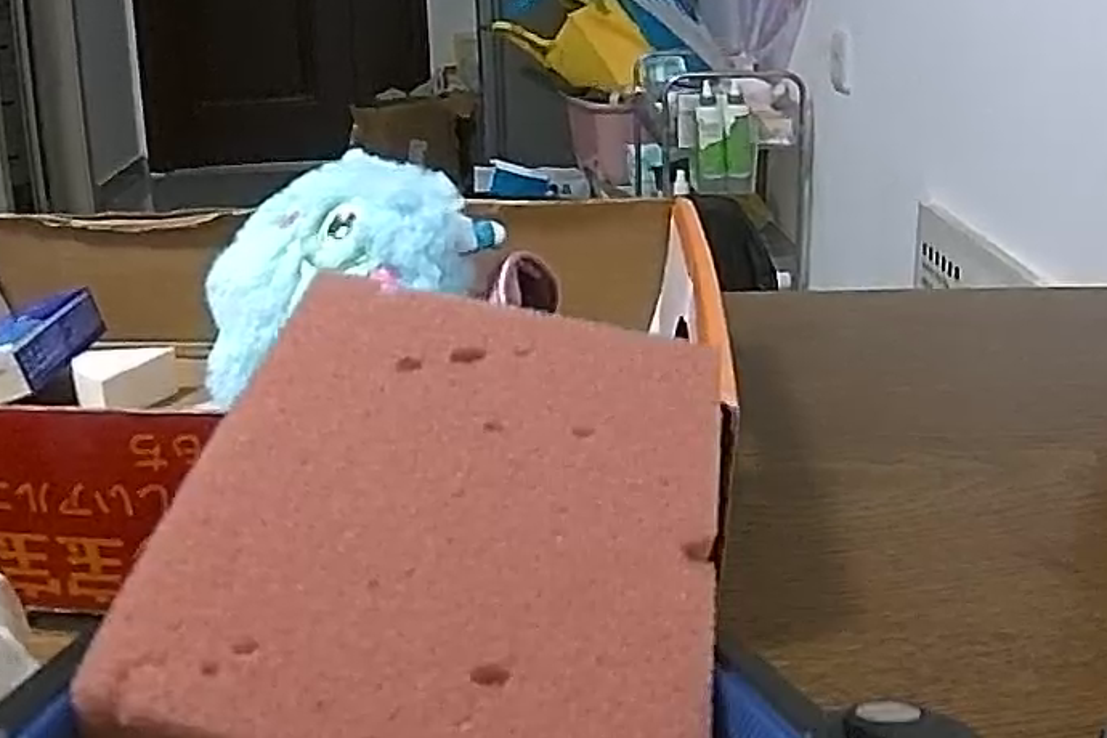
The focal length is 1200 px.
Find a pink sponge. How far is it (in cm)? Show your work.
Location: (424, 579)
Edges: (141, 552), (715, 660)
Apparent size = √((715 - 141)² + (660 - 552)²) = 584 px
Physical size ≈ 6.3 cm
Depth = focal length · physical size / apparent size = 1200 · 6.3 / 584 = 12.9 cm
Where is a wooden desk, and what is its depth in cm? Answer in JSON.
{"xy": [1050, 499], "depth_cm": 36.2}
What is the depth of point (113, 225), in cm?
51.5
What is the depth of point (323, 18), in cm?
465.8
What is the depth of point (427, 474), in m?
0.145
